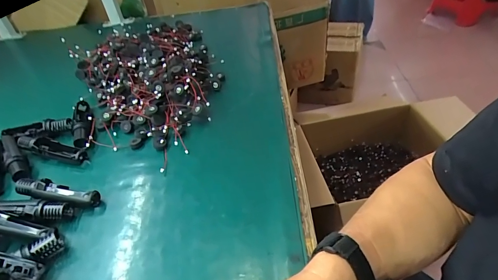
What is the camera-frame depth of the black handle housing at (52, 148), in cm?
51.0
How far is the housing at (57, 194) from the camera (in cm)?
44.1
